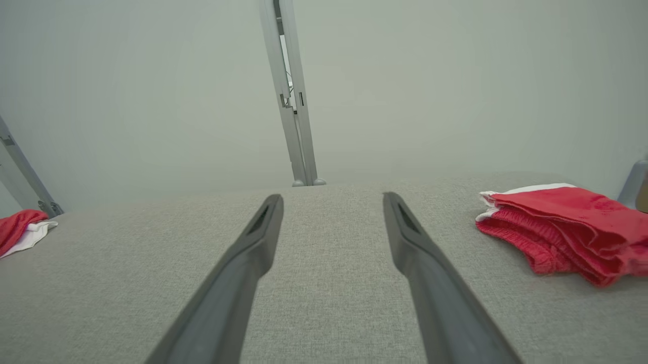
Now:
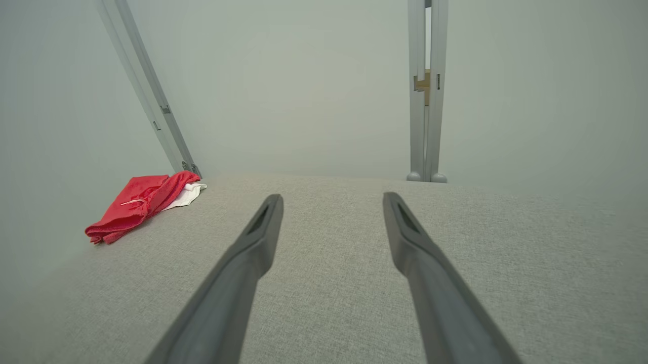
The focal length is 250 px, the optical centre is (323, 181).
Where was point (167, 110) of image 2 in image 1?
[10, 141]
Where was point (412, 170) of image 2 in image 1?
[295, 178]
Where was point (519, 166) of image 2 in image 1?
[376, 164]
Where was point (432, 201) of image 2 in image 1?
[289, 202]
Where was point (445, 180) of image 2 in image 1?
[323, 184]
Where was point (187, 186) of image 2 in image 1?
[30, 226]
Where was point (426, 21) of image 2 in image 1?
[282, 47]
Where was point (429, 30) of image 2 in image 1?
[286, 54]
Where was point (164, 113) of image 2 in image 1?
[6, 145]
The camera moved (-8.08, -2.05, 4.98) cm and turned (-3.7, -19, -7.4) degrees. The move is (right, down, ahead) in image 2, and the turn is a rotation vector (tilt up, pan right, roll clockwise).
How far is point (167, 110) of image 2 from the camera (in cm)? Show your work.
In image 1: (10, 141)
Lens distortion: too large to triangulate
Estimated depth ≈ 102.1 cm
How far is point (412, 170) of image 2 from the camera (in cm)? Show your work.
In image 1: (295, 178)
Lens distortion: small
With the camera's turn undone = (295, 178) rotated by (3.7, 19, 7.4) degrees = (380, 163)
Shift in x = 380 - 412 = -32 px
Pixels from centre = 380 - 323 = 57 px
Depth = (focal length · move right - pixels from centre · move ahead) / shift = (250 · (-8.08) - 57 · 4.98) / (-32) = (-2020 - 283.86) / (-32) = -2303.86 / (-32) = 72.0 cm
